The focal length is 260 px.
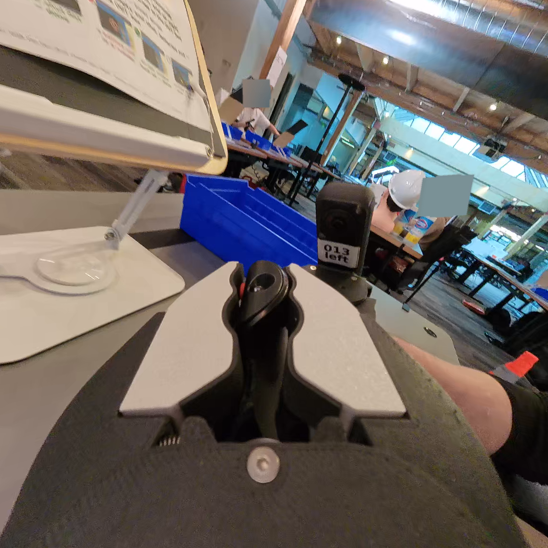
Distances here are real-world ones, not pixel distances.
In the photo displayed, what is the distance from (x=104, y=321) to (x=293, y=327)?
0.24 meters

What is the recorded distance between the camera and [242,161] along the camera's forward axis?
9.373ft

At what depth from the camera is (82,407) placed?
0.06 m

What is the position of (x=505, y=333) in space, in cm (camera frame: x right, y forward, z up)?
(350.7, 406.0, -93.4)

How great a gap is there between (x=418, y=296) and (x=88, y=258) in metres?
4.22

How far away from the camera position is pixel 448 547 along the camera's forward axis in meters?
0.04

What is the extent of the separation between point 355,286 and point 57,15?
0.978 ft

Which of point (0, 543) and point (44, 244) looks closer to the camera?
point (0, 543)

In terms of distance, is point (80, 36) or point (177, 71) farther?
point (177, 71)

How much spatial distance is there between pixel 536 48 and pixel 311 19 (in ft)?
9.03

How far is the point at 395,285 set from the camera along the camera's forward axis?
2.20m

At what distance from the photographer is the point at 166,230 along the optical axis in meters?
0.48

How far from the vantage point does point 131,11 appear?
240mm

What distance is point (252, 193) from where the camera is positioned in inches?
25.05

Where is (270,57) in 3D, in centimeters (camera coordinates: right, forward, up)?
(-6.3, 394.8, 312.0)

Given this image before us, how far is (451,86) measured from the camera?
5211 mm

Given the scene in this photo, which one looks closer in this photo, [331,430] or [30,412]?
[331,430]

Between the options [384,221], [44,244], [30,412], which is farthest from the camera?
[384,221]

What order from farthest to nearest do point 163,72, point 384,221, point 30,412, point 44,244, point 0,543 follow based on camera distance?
point 384,221
point 44,244
point 163,72
point 30,412
point 0,543

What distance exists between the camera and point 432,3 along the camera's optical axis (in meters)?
2.93

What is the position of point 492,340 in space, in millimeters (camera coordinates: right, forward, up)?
(2995, 3666, -934)

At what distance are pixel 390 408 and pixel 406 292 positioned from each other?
3982 millimetres

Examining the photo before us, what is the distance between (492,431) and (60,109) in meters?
0.52
